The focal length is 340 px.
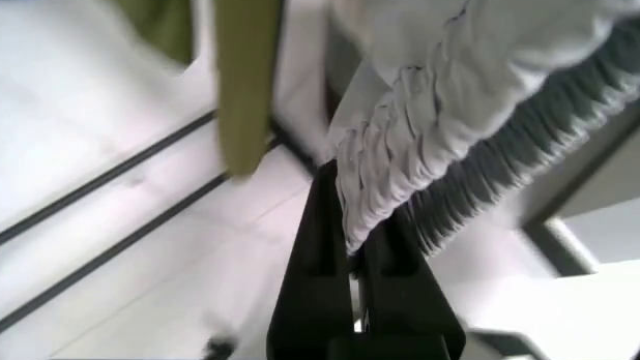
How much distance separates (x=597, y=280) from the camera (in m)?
0.850

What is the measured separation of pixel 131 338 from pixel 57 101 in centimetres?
54.2

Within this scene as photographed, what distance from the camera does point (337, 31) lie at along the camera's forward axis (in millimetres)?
560

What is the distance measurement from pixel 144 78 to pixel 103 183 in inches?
11.01

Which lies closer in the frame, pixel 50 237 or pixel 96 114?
pixel 50 237

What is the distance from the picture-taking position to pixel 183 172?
728 millimetres

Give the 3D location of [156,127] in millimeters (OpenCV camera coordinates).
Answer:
(-372, -119, 757)

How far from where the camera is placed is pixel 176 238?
68.4 cm

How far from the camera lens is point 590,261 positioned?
748 millimetres

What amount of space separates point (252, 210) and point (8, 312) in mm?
465

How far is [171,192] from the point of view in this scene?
70.8cm

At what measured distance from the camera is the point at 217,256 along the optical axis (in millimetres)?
689

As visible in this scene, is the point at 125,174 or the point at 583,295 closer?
the point at 125,174

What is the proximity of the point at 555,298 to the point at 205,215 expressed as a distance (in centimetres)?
84.0

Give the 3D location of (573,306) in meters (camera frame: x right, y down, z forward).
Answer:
(0.608, 0.306, 0.813)

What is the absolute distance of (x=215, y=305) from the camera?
65.5 centimetres

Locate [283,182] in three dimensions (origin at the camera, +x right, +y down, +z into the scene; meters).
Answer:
(-0.085, 0.006, 0.772)

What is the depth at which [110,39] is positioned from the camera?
0.820 meters

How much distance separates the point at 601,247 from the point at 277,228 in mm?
689

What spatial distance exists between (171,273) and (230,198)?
0.629ft
